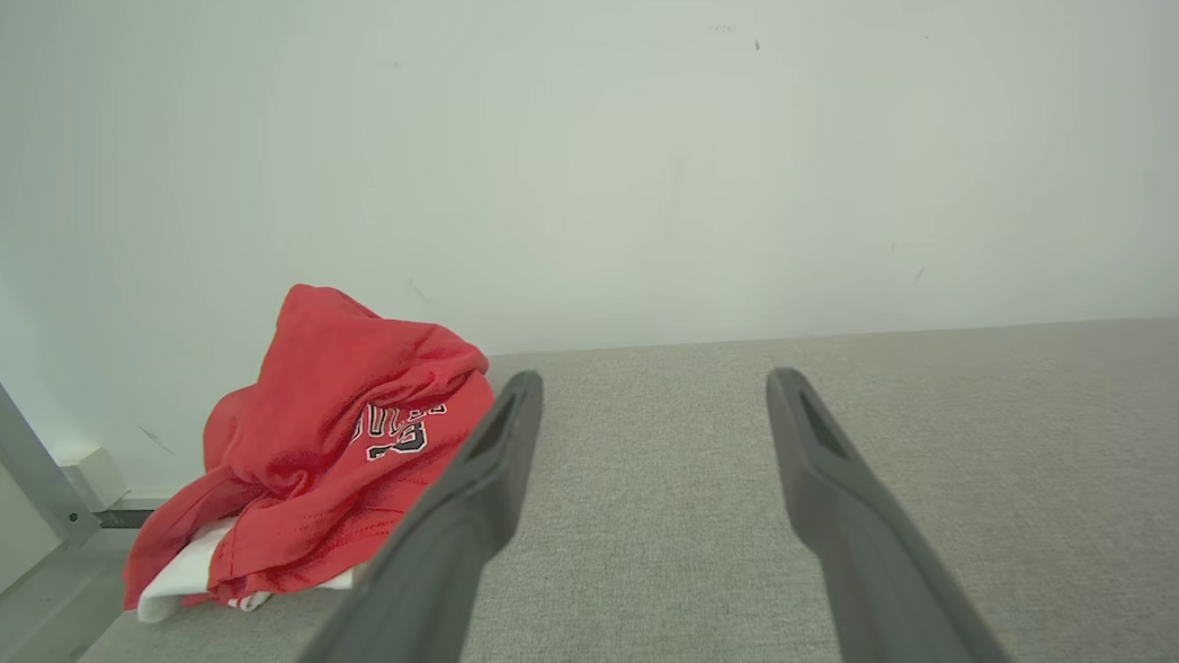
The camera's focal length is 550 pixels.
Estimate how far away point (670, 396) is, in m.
0.40
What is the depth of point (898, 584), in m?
0.07
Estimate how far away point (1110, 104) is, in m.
0.54
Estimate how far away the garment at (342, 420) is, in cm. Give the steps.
Physical span ~ 17.3 cm
Edge pixels: (226, 602), (406, 322)
Span in pixels = sqrt((406 - 226)**2 + (602 - 322)**2) = 333 px
Depth = focal length * physical span / span in pixels = 550 * 17.3 / 333 = 28.6 cm
